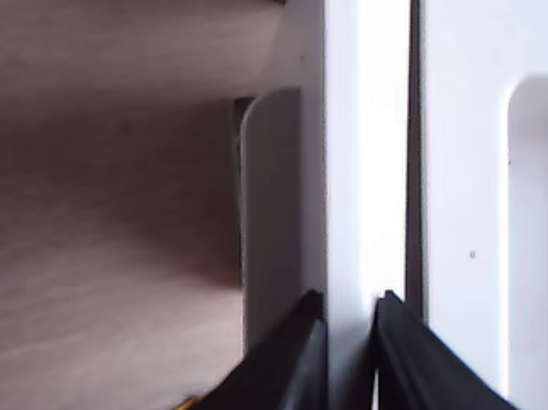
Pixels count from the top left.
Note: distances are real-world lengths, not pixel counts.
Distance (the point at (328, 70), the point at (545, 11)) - 53 millimetres
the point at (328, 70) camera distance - 109 millimetres
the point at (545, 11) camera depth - 137 millimetres
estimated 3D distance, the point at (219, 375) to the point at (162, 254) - 137 millimetres
